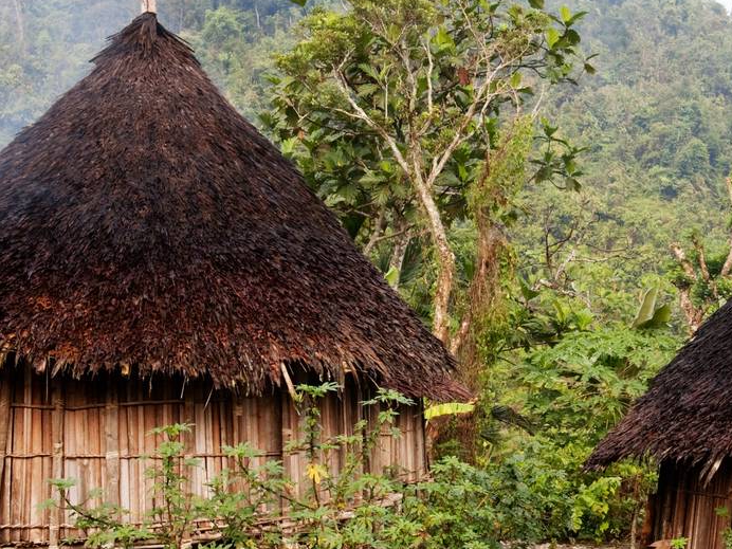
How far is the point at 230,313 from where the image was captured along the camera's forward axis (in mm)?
8557

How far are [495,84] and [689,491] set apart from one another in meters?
5.70

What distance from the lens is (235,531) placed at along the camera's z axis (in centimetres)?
755

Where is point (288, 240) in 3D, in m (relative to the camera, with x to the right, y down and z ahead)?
(-0.59, -0.26, 9.49)

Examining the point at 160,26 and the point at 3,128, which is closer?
the point at 160,26

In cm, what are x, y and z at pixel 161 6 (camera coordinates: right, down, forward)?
(-707, -930, 4288)

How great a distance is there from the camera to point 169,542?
24.7 feet

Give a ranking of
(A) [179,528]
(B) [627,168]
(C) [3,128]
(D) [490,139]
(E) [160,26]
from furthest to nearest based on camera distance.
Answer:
1. (C) [3,128]
2. (B) [627,168]
3. (D) [490,139]
4. (E) [160,26]
5. (A) [179,528]

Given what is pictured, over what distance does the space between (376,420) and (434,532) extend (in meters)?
1.07

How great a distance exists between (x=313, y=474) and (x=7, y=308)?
257 centimetres

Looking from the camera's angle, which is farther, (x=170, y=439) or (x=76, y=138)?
(x=76, y=138)

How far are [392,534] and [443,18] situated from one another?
740 cm

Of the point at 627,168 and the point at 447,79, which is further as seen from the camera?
the point at 627,168

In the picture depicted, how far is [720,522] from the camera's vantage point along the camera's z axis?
9.42m

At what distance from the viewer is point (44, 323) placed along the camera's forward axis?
8.30m

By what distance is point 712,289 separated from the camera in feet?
50.3

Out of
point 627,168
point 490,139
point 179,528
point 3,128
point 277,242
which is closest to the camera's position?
point 179,528

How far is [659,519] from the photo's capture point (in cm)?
1021

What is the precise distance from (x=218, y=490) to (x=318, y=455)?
1.48m

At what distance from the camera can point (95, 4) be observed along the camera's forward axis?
50719 millimetres

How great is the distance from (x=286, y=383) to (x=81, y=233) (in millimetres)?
1898

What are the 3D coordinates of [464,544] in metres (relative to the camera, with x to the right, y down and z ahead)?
(0.76, 2.05, 9.33)

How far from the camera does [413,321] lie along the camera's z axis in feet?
32.8
